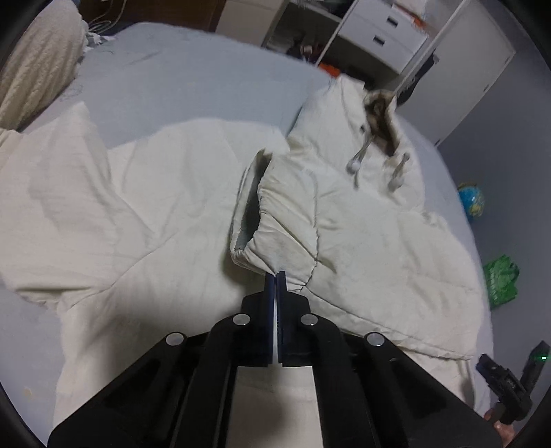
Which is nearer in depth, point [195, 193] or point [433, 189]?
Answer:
Point [195, 193]
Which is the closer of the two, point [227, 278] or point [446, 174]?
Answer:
Point [227, 278]
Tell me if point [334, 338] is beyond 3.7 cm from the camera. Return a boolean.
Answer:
True
